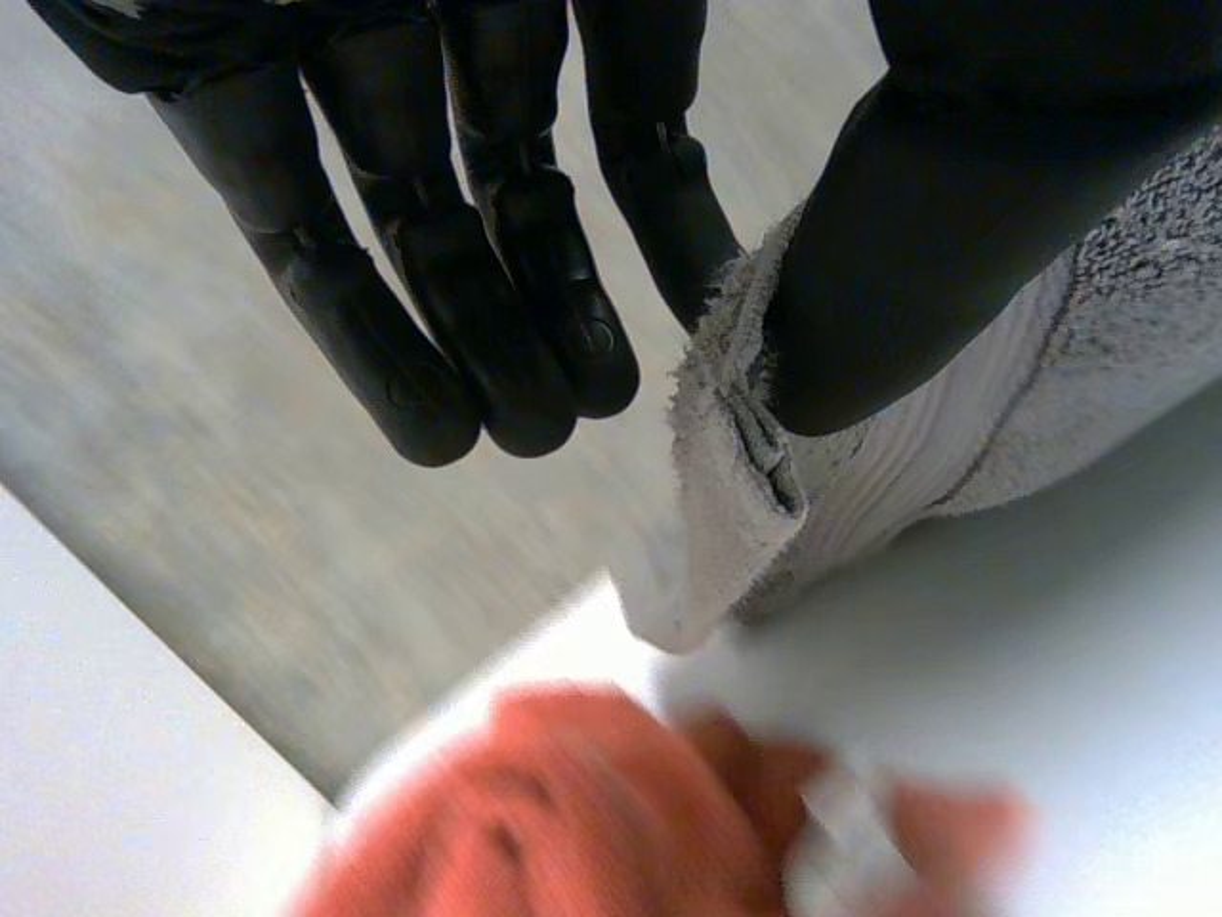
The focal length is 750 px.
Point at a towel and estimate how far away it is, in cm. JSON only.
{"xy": [587, 810], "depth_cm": 21.0}
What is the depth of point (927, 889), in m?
0.196
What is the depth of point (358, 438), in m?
0.548
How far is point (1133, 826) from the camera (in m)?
0.201
